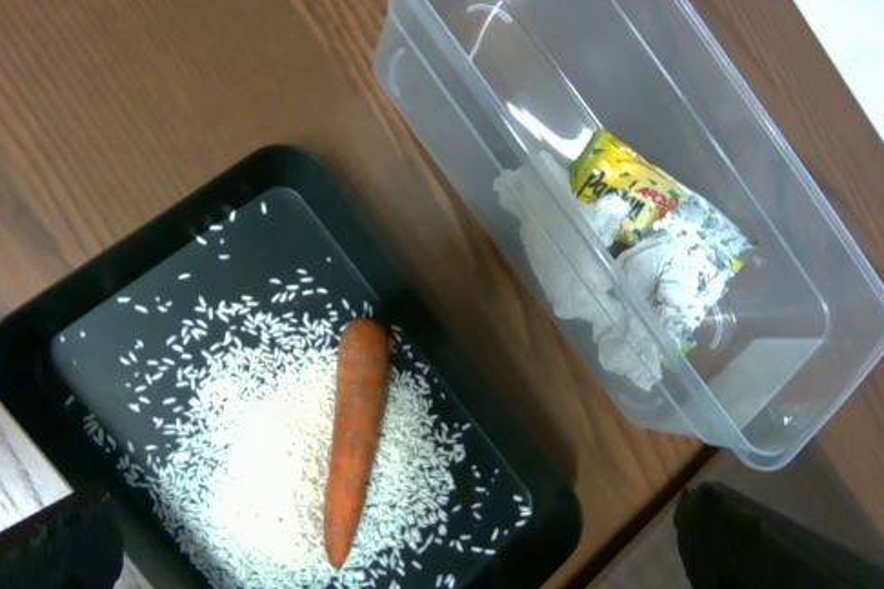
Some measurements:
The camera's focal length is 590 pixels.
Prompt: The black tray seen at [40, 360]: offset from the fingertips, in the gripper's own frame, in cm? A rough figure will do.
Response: 18 centimeters left; 8 centimeters down; 19 centimeters forward.

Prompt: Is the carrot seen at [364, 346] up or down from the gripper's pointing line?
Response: Down.

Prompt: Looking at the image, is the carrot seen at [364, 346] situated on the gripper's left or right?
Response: Left.

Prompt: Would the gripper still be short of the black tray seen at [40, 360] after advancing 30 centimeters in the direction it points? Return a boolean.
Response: False

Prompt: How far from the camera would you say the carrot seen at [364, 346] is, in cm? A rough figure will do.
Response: ~31 centimeters.

